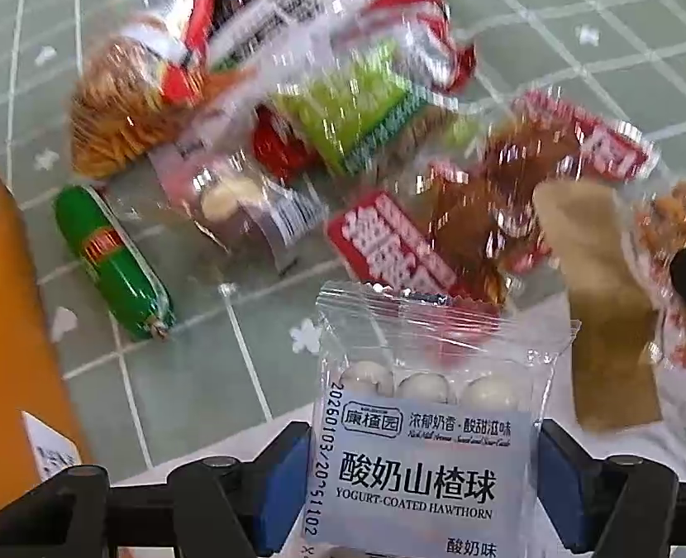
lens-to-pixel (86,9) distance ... 348mm
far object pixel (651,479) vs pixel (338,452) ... pixel (338,452)
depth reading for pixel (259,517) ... 96mm
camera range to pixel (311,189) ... 248mm
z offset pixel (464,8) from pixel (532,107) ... 48mm
